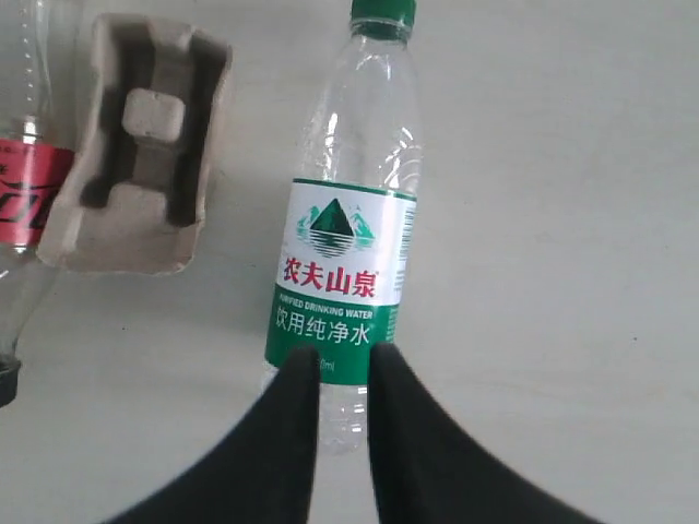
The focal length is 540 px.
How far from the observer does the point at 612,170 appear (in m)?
0.313

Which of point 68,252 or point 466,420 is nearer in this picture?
point 68,252

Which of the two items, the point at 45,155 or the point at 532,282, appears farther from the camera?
the point at 532,282

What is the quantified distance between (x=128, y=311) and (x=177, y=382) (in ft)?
0.155

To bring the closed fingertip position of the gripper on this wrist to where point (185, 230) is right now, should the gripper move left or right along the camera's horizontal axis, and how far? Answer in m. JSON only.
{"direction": "left", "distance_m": 0.074}

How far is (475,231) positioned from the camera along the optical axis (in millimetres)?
308

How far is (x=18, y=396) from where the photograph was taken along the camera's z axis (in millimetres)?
291

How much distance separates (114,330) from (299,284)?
4.65 inches

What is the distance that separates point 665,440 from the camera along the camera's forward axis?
32.7 centimetres

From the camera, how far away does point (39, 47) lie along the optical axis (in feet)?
0.926

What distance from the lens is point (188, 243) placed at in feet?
0.794

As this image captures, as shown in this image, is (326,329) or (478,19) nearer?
(326,329)

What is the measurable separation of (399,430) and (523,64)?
0.892 ft

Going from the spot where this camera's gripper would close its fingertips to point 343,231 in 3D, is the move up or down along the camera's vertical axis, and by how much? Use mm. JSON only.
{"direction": "up", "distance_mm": 35}

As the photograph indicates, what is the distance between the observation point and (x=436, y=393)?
313mm

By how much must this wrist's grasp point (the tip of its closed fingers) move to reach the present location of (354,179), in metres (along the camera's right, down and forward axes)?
(0.003, -0.059, 0.120)

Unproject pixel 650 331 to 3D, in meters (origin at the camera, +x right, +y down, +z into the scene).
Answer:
(0.179, 0.054, 0.321)

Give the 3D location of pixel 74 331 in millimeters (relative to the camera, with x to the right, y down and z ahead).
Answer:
(-147, 49, 292)

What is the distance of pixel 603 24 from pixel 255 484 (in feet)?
1.066

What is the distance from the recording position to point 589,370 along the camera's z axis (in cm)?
32.0

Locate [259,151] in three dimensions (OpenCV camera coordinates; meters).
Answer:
(-0.048, -0.048, 0.294)

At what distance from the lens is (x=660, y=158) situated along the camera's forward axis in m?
0.315

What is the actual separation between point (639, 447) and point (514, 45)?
0.814ft

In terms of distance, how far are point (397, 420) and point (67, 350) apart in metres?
0.262

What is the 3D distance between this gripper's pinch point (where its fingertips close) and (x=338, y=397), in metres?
0.132
